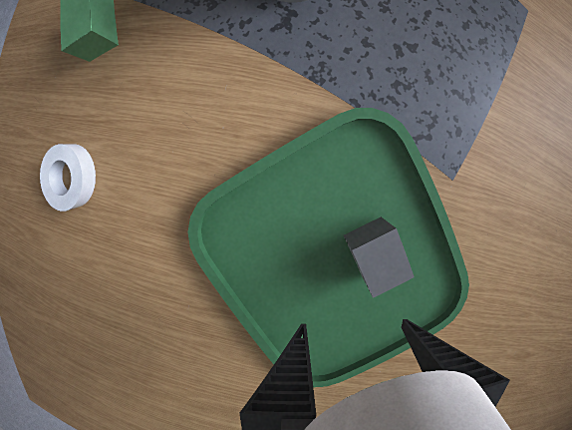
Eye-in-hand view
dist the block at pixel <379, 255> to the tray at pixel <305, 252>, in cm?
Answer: About 6.1 cm.
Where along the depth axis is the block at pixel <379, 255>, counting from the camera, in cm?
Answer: Approximately 18.2 cm.
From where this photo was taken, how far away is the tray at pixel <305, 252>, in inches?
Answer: The depth is 8.7 in.
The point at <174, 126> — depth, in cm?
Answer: Roughly 20.8 cm from the viewpoint.
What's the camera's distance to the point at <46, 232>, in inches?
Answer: Roughly 9.1 in.
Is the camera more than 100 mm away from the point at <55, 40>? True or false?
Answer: True
